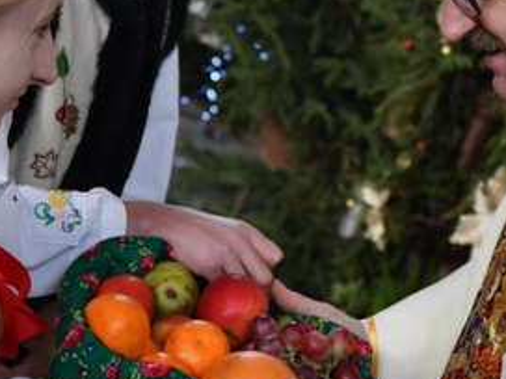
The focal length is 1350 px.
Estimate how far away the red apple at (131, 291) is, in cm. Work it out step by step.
Edges: (100, 283), (155, 311)
Physical size ≈ 10.1 cm
Apparent size = √((155 - 100)² + (311 - 283)²) = 62 px
Depth = focal length × physical size / apparent size = 1350 × 10.1 / 62 = 219.9 cm
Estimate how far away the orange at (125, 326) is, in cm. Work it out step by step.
Edges: (87, 325), (151, 325)
Physical size ≈ 9.6 cm
Apparent size = 151 - 87 = 64 px
Depth = focal length × physical size / apparent size = 1350 × 9.6 / 64 = 202.5 cm
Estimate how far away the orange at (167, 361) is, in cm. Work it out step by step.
Edges: (140, 360), (189, 372)
Physical size ≈ 7.8 cm
Apparent size = √((189 - 140)² + (372 - 360)²) = 50 px
Depth = focal length × physical size / apparent size = 1350 × 7.8 / 50 = 210.6 cm
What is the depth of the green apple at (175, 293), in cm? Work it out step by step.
Edges: (170, 260), (170, 316)
Physical size ≈ 9.5 cm
Apparent size = 316 - 260 = 56 px
Depth = focal length × physical size / apparent size = 1350 × 9.5 / 56 = 229.0 cm
